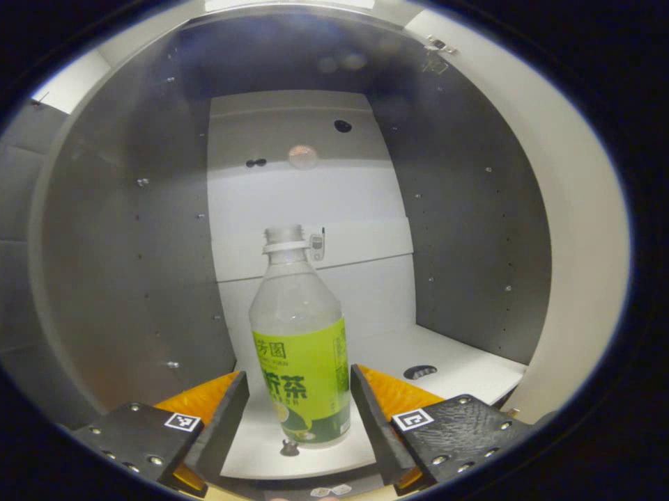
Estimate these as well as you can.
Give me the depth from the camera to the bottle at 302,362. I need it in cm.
11.5cm.

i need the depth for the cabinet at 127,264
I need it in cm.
9.4cm.

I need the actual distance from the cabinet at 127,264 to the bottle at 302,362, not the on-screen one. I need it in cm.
13.0cm.

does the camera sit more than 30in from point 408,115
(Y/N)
N.

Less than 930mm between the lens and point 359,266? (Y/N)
Y.

